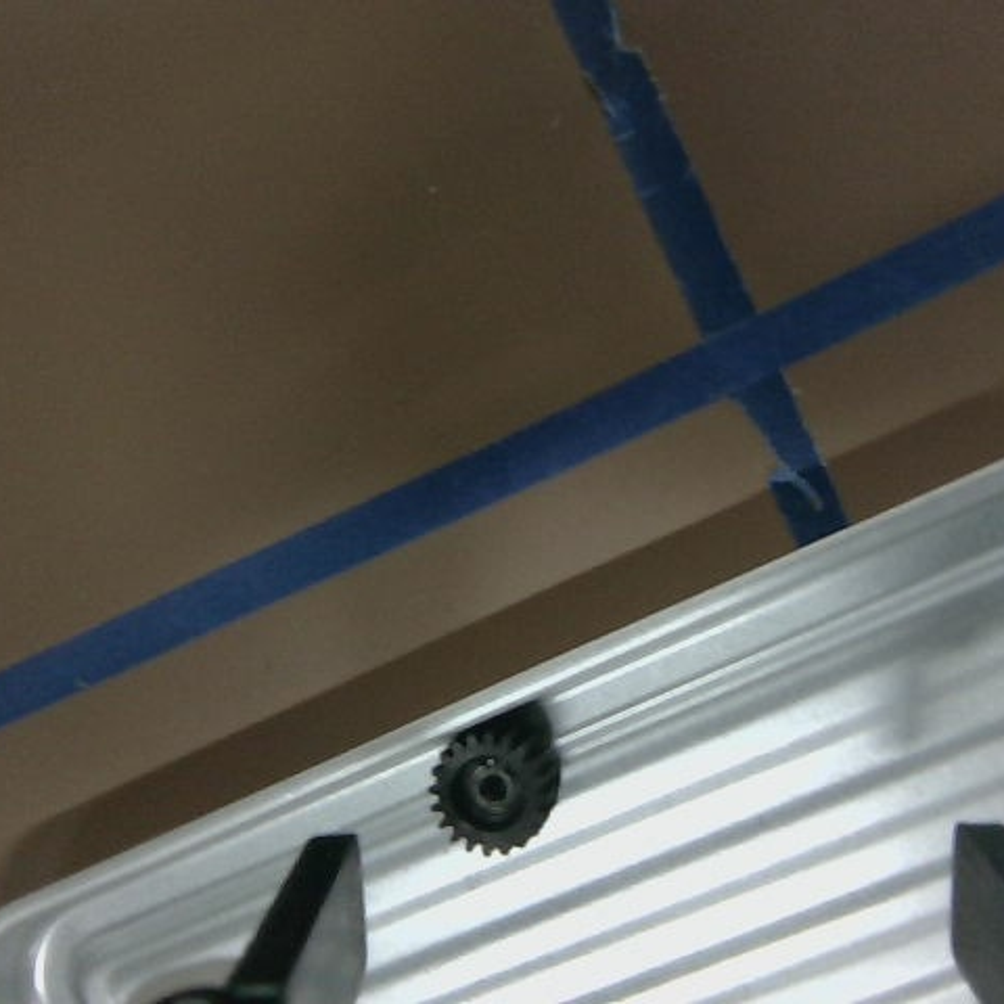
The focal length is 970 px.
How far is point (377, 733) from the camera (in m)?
0.181
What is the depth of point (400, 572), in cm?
17.6
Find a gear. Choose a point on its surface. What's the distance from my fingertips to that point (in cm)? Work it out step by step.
Where the fingertips would meet: at (651, 852), depth ≈ 16.0 cm
Gear: at (498, 779), depth ≈ 16.8 cm
Forward = object depth - fingertip depth = 16.8 - 16.0 = 0.8 cm
Right of the fingertips ≈ -2.6 cm
Down from the fingertips ≈ -1.0 cm
Distance = sqrt(forward^2 + right^2 + down^2) = sqrt(0.8^2 + (-2.6)^2 + (-1.0)^2) = 2.9 cm
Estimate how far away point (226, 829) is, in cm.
18.2
